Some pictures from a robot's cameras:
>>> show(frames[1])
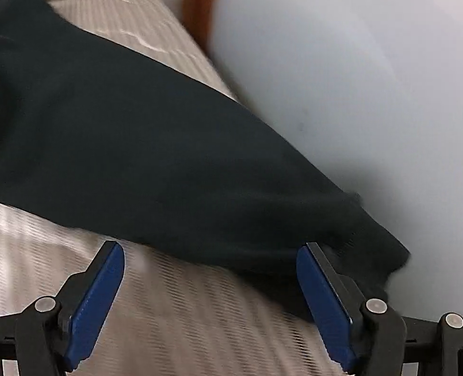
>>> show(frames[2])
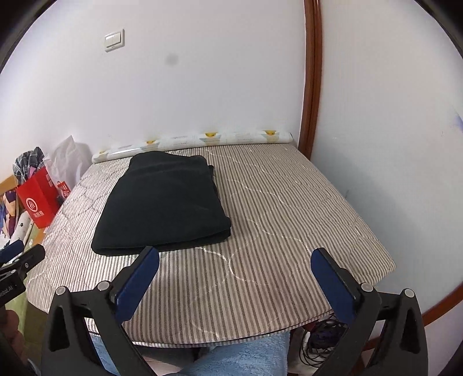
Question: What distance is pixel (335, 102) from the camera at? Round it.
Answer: The camera is 52cm from pixel (335, 102).

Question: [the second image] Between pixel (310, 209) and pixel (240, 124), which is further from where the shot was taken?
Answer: That would be pixel (240, 124).

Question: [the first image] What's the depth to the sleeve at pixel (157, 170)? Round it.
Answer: Roughly 16cm from the viewpoint.

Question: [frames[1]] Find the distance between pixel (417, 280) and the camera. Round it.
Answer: Roughly 25cm.

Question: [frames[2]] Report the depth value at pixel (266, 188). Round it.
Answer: Approximately 46cm.

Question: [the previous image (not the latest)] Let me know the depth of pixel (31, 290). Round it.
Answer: 12cm.

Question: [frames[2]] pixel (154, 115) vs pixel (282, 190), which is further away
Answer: Pixel (154, 115) is the more distant one.

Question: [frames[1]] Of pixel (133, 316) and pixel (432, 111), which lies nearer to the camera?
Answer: Pixel (133, 316), by the look of it.

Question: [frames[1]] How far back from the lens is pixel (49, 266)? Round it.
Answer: It's roughly 13cm from the lens.

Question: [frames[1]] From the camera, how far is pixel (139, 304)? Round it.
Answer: The camera is 13cm from pixel (139, 304).

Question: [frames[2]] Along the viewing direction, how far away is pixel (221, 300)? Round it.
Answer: It's 24cm away.

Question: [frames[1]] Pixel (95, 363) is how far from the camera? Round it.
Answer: Depth: 11cm.

